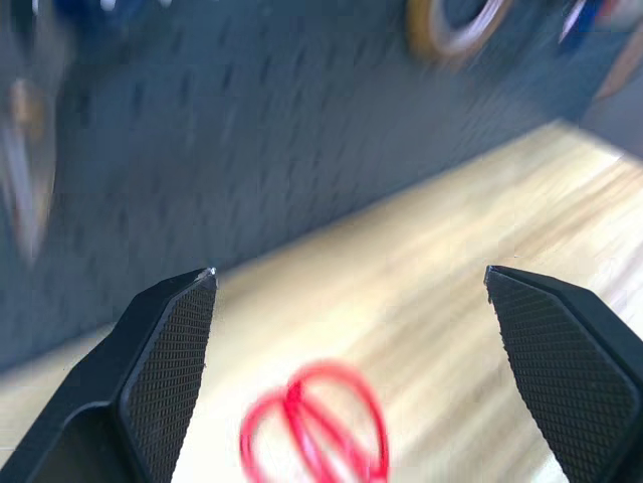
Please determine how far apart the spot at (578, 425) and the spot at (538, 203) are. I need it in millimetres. 426 millimetres
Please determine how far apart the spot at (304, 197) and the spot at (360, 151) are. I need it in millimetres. 59 millimetres
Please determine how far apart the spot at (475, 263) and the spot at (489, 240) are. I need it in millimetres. 38 millimetres
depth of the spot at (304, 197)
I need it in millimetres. 315 millimetres
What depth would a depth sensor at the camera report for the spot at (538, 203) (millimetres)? 439 millimetres
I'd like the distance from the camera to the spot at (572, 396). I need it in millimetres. 71 millimetres
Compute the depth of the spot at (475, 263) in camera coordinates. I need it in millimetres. 364 millimetres
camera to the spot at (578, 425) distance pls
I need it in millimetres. 69 millimetres
